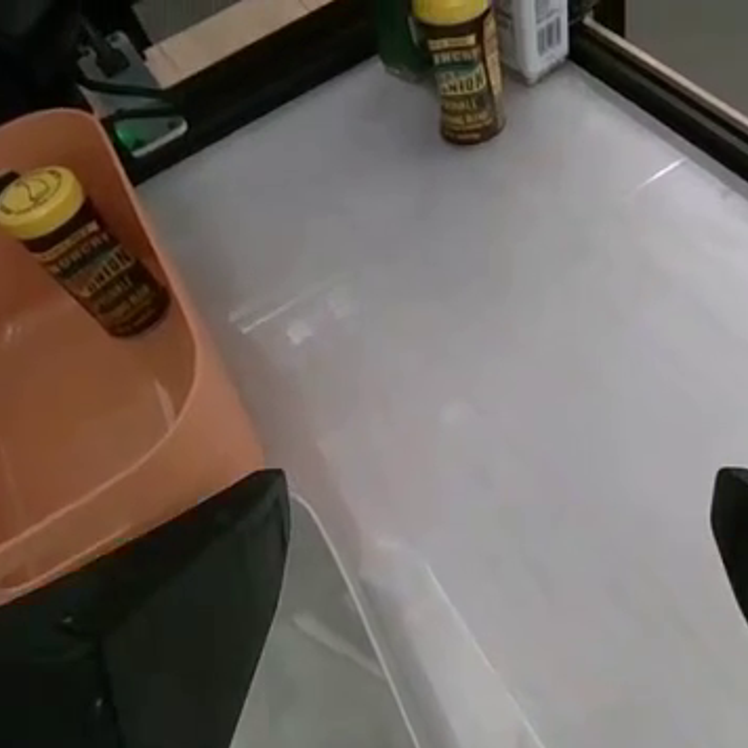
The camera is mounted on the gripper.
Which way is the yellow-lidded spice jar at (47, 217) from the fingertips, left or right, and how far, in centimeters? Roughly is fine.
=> 23 left
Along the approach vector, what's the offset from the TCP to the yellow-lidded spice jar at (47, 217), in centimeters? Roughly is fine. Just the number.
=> 29
